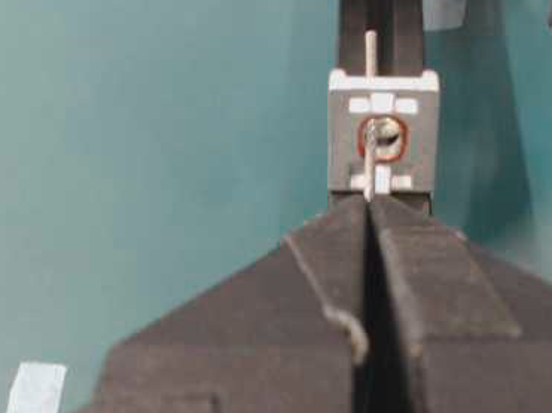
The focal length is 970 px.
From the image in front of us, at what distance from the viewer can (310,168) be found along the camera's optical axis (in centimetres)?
23.5

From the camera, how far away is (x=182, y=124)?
0.807 feet

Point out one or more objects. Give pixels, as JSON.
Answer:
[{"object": "wire", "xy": [369, 52]}]

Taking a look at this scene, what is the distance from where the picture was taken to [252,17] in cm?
27.1

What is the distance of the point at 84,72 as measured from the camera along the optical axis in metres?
0.259

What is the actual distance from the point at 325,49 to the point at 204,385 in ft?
0.633

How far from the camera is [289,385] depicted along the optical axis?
0.255 feet

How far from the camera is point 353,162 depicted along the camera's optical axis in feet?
0.602

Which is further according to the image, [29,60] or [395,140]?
[29,60]

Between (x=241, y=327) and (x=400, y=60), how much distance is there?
0.409ft

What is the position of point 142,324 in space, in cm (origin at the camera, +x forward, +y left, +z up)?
(20.9, 2.8, -2.5)

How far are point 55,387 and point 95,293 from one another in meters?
0.023

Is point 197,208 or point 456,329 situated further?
point 197,208

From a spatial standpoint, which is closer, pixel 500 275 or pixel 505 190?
pixel 500 275

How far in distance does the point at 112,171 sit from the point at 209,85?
0.120 ft

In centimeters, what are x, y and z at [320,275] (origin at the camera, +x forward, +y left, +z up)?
(10.6, -0.5, -0.8)

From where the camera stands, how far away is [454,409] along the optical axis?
7.6 centimetres

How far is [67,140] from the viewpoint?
24.4 cm
